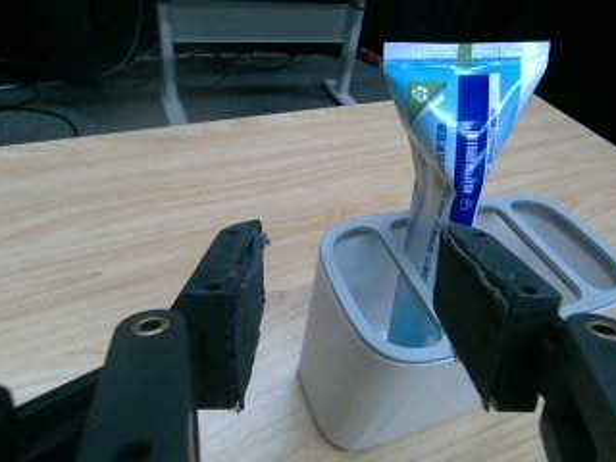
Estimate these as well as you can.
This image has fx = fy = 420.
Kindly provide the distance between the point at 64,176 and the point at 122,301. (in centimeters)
About 15.0 cm, straight-line.

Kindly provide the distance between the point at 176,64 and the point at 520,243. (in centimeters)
About 197.0 cm, straight-line.

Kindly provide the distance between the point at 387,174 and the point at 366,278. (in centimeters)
About 23.7 cm, straight-line.

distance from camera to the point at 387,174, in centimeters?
Its depth is about 43.0 cm.

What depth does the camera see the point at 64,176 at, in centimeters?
It's 36.2 cm away.

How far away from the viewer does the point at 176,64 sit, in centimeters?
Depth: 189.2 cm.

